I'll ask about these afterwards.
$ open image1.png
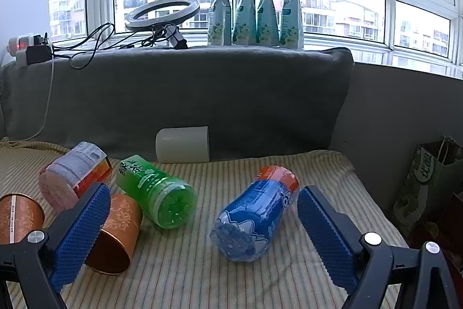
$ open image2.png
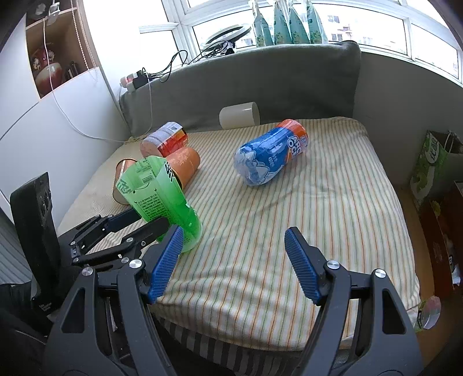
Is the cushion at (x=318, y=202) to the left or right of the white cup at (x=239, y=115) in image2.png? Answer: Right
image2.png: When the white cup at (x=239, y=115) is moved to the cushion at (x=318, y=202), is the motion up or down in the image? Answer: Down
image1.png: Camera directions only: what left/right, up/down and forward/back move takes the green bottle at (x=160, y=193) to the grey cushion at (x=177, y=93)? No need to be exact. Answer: 1 mm to the right, 133 mm up, 189 mm forward
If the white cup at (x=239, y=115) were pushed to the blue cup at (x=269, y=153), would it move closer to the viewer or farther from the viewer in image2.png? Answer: Closer
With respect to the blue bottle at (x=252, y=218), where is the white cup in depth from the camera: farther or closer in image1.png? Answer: Farther
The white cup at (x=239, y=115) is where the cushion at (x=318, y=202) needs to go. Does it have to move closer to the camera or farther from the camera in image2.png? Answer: Farther
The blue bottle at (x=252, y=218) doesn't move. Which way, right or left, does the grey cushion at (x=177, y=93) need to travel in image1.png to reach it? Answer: Right
